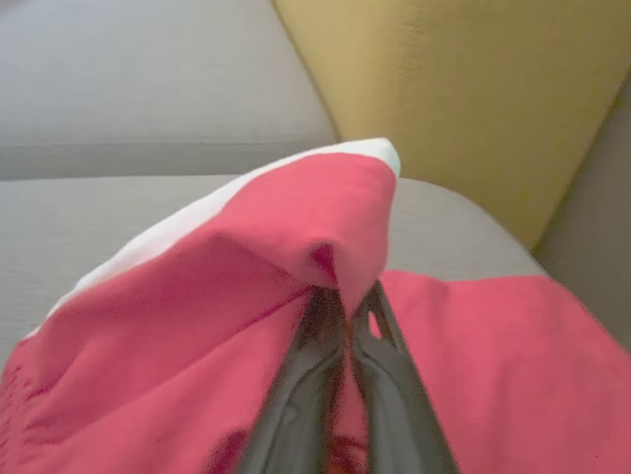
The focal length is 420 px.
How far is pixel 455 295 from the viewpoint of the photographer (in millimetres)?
275

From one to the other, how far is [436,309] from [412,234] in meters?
0.10

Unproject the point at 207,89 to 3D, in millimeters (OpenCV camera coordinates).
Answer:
(-136, -186, 545)

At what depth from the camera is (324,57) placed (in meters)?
0.66

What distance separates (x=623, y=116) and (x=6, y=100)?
2.313ft

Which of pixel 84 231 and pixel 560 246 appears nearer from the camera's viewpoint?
pixel 84 231

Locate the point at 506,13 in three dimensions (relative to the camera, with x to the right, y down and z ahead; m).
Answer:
(0.182, -0.213, 0.391)

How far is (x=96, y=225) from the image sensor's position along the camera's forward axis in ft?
0.96

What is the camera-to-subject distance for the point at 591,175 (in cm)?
53.4

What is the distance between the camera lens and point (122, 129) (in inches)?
18.68

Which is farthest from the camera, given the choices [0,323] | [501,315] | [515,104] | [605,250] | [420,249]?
[605,250]

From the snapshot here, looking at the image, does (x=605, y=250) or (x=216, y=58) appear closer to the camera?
(x=605, y=250)

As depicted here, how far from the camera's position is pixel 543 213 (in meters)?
0.58

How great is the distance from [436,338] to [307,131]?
1.231 feet

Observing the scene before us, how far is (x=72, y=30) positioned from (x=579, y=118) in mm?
699

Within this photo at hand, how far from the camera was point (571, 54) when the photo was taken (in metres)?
0.42

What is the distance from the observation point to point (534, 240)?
24.43 inches

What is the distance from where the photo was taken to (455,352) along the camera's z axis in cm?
23.2

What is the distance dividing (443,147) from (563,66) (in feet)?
0.48

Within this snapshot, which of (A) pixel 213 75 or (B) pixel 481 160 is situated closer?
(B) pixel 481 160

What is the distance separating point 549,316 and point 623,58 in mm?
350

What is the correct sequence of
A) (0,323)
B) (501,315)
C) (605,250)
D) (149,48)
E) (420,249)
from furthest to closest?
(149,48) → (605,250) → (420,249) → (501,315) → (0,323)

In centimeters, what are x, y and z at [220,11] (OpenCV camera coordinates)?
(-18.2, -43.7, 83.5)
